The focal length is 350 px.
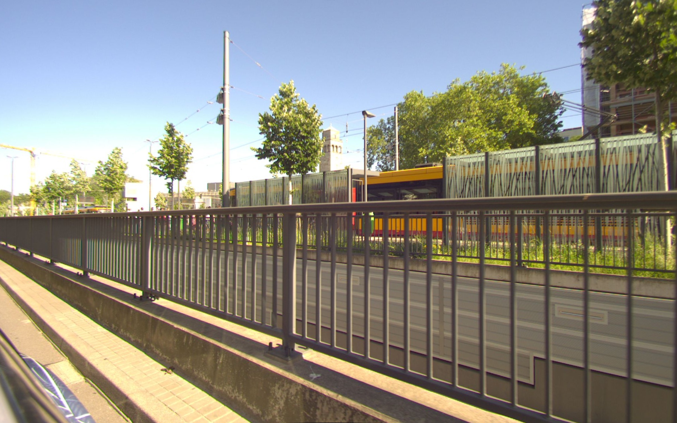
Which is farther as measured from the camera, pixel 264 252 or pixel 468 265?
pixel 264 252

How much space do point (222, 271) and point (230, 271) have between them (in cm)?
51

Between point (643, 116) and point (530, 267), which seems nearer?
point (530, 267)

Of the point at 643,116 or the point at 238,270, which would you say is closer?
the point at 238,270

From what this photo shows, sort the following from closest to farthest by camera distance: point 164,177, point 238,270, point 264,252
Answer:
point 264,252 < point 238,270 < point 164,177

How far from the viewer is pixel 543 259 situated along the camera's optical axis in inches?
262

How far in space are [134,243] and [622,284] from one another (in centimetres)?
711

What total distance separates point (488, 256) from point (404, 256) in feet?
5.96

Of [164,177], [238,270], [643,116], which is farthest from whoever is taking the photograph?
[643,116]

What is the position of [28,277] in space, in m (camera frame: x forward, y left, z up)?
(7.82, 6.79, -1.45)

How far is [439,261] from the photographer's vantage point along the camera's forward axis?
764 centimetres

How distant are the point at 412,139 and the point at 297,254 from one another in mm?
37723

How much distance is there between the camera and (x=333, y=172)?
43.3 ft

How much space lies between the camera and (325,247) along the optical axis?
10031 millimetres

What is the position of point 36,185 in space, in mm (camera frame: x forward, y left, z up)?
(46145, 38920, 3152)

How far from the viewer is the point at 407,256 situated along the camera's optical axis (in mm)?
8670

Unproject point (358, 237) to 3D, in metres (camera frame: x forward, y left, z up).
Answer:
(12.95, -0.94, -0.97)

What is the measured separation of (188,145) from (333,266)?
47.1 ft

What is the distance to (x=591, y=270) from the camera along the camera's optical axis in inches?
253

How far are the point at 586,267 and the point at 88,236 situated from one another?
28.1ft

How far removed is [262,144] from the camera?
41.4ft

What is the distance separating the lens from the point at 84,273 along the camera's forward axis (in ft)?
20.2

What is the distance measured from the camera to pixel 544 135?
155 ft
